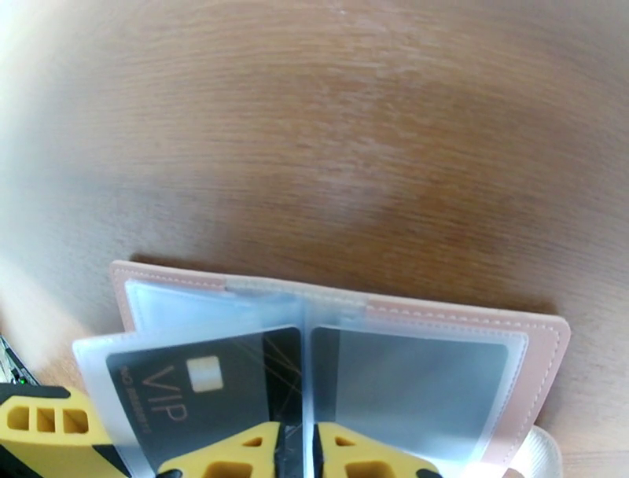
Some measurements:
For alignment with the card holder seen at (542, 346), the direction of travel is right.
